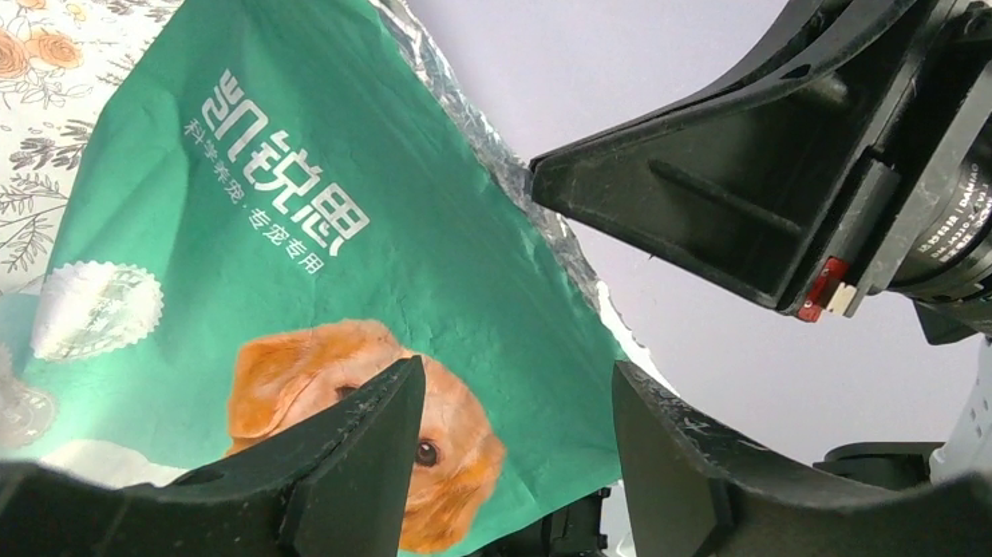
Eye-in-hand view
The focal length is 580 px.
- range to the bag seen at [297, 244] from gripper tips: 9 cm
